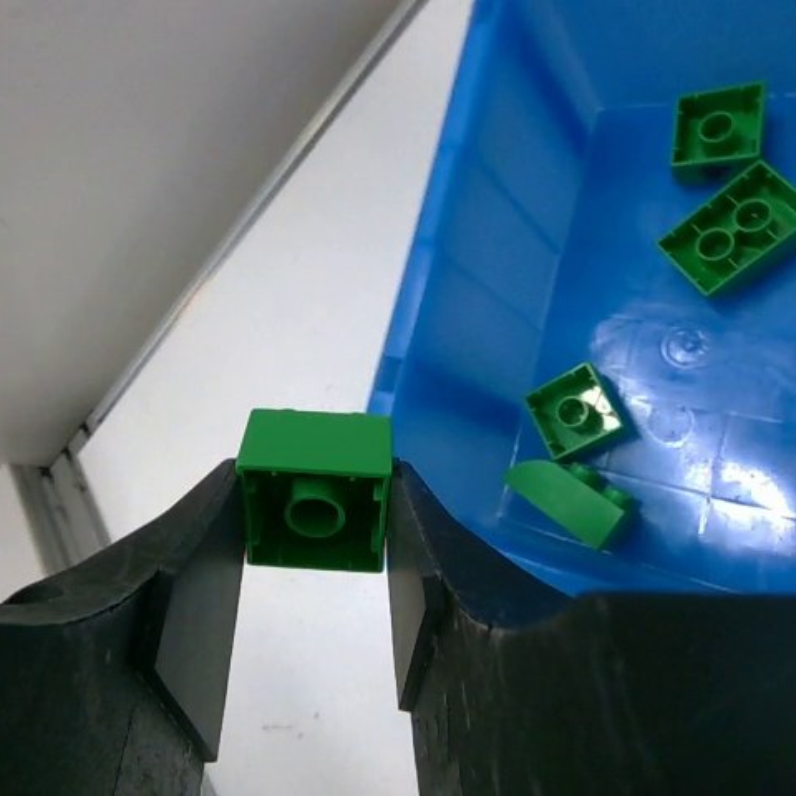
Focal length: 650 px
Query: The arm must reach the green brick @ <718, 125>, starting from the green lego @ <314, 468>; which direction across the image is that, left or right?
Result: right
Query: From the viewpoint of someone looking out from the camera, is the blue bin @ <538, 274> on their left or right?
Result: right
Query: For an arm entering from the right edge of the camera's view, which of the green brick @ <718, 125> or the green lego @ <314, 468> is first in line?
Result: the green brick
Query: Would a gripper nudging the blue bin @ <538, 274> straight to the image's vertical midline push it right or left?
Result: left
